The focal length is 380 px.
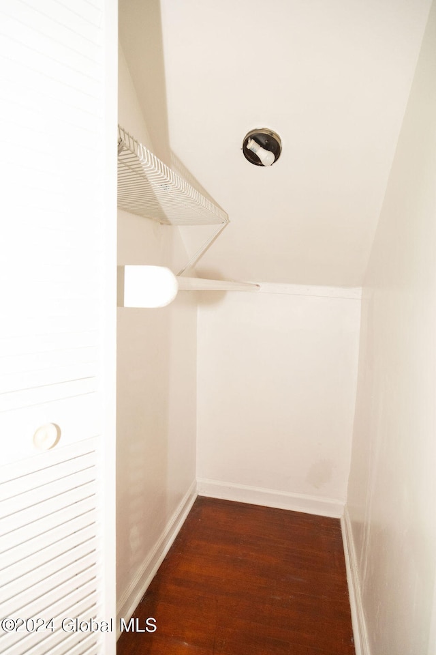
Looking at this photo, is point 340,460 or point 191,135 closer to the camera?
point 191,135

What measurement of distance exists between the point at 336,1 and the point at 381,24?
6.1 inches

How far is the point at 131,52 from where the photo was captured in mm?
1301

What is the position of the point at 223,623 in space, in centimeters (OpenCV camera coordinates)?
(2, 129, 165)

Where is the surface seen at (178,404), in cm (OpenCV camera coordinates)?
(-24, 46, 227)

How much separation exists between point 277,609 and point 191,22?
235 cm

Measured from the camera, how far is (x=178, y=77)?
1351 mm

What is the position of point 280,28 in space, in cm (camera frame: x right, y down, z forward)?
(19, -93, 118)

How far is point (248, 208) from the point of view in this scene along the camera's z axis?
1817mm

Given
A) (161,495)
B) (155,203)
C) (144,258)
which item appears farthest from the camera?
(161,495)

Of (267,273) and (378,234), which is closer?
(378,234)

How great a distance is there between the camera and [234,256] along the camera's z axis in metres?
2.20

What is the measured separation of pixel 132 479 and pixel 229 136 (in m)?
1.50

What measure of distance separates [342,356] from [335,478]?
80cm

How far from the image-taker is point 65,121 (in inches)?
28.7

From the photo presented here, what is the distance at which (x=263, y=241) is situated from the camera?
6.66ft

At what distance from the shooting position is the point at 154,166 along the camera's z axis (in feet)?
3.37

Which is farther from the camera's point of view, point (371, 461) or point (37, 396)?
point (371, 461)

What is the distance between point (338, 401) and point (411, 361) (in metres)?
1.39

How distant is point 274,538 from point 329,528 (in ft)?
1.23

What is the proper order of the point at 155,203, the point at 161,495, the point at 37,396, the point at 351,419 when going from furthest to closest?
the point at 351,419 > the point at 161,495 > the point at 155,203 > the point at 37,396

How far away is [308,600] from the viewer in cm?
179

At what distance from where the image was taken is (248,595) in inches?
71.1
